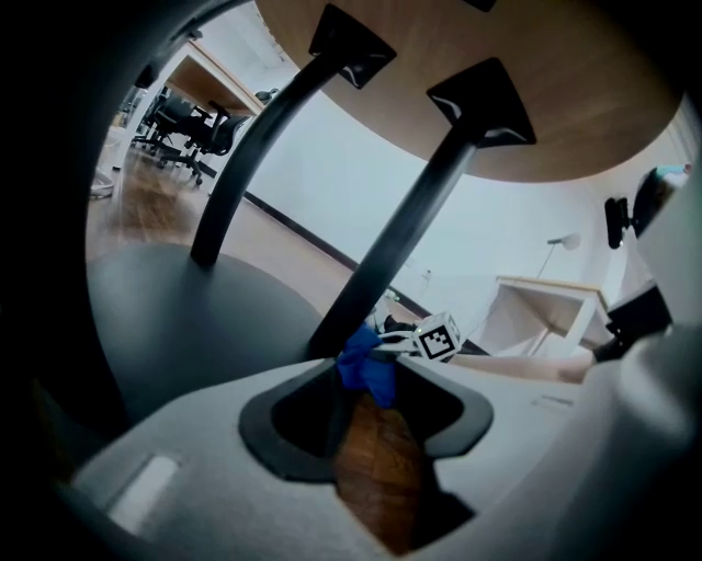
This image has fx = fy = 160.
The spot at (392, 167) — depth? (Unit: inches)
51.7 in or so.

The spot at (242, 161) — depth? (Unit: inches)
10.9 in or so.

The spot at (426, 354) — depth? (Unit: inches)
11.2 in or so.

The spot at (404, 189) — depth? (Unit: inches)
52.6 in or so.

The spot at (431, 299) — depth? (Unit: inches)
57.8 in or so.

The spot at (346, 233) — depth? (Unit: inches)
59.7 in or so.

